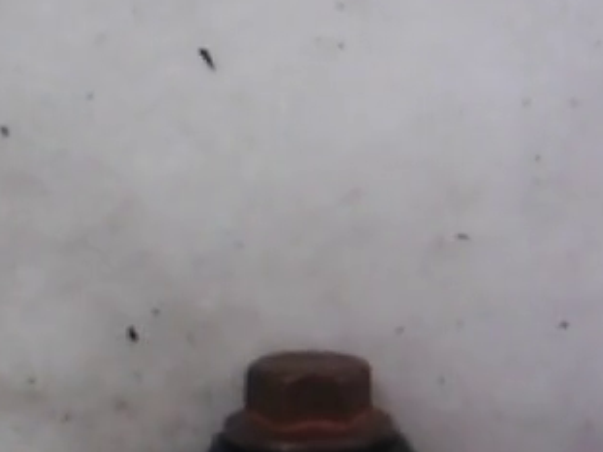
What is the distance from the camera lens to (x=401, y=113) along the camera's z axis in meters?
0.125

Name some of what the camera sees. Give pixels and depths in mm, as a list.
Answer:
- rusty bolt (308, 389): 109 mm

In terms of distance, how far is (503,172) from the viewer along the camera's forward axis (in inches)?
4.98

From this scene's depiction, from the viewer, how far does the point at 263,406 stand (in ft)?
0.365

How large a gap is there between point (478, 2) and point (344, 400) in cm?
5.6

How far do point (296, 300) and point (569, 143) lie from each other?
0.139 ft

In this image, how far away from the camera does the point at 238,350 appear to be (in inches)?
4.80

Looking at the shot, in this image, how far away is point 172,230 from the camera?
4.77 inches

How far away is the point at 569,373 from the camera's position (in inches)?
5.00

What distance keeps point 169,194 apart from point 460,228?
0.039 metres

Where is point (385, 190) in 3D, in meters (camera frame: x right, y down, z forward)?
(0.011, -0.005, 0.125)

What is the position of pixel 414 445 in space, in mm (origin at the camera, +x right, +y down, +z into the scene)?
(15, 29, 124)

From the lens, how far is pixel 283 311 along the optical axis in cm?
12.3

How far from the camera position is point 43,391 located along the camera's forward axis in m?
0.119
